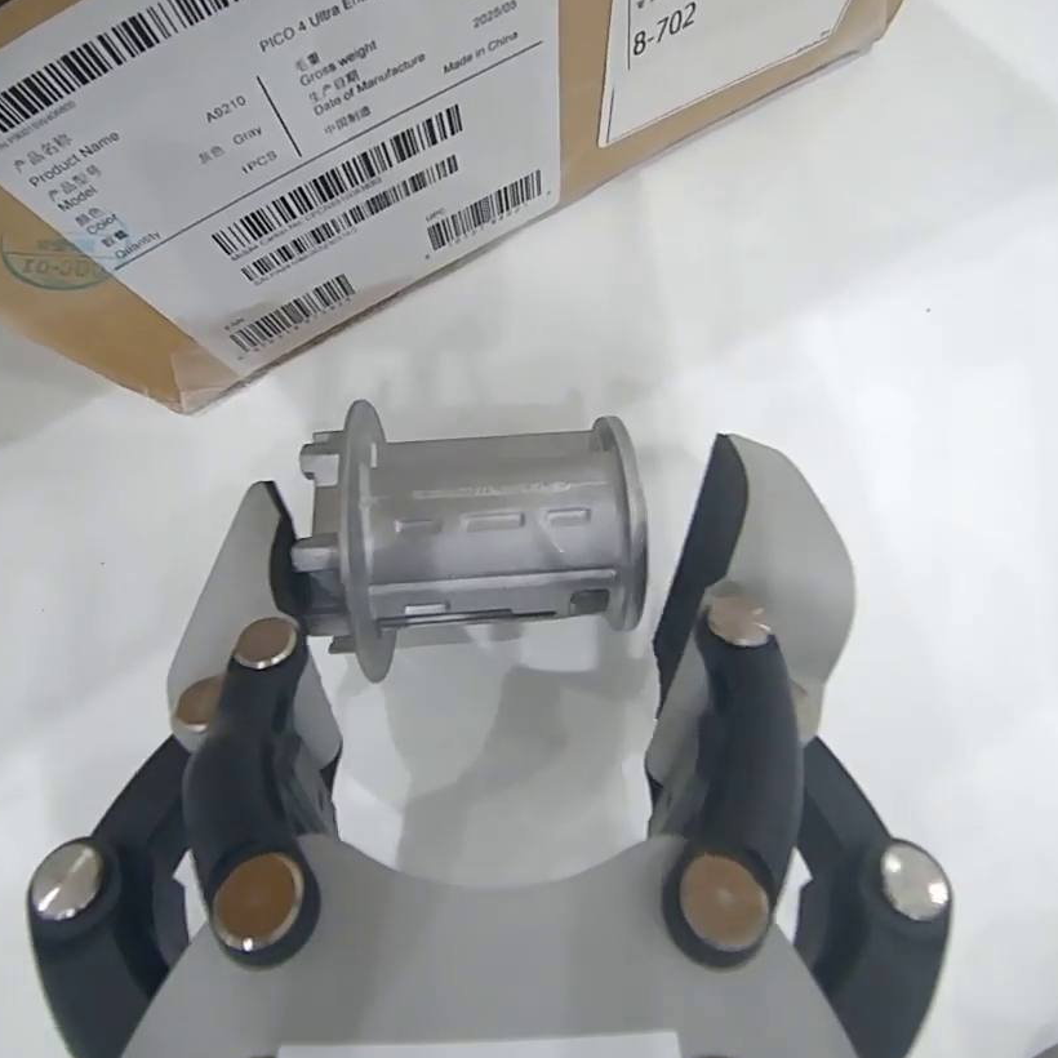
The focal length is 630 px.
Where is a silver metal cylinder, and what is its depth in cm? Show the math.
Location: (502, 527)
Opposite edges: (308, 537), (646, 558)
Size in pixels = √((646 - 308)² + (558 - 537)²) = 339 px
Actual size ≈ 6.0 cm
Depth = focal length · actual size / size in pixels = 630 · 6.0 / 339 = 11.2 cm
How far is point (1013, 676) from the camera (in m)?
0.14
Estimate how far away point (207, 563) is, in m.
0.17
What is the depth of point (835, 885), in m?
0.07
